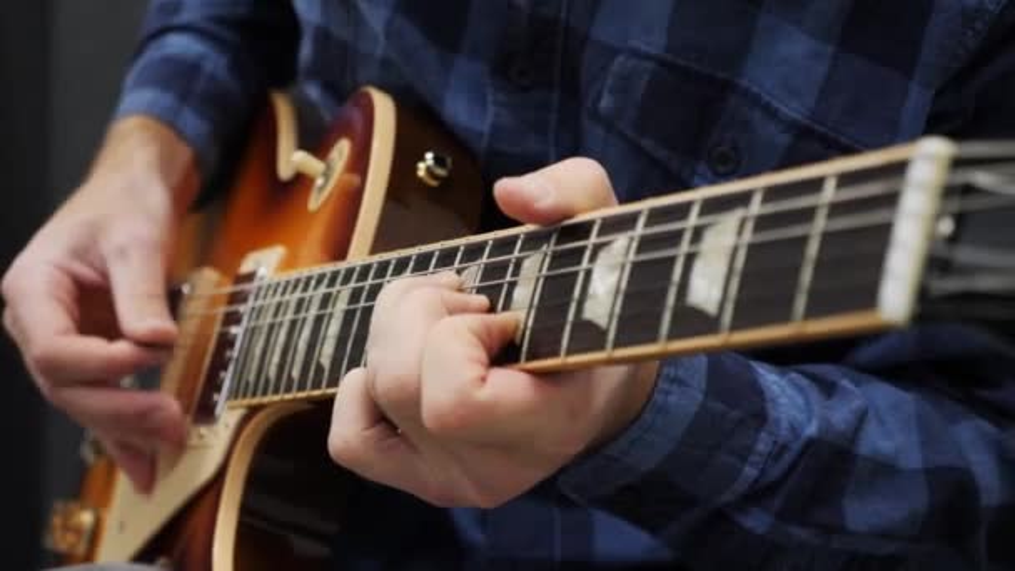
### Would you mind estimating how wide the fretboard is? Measure in cm. Round it.
5

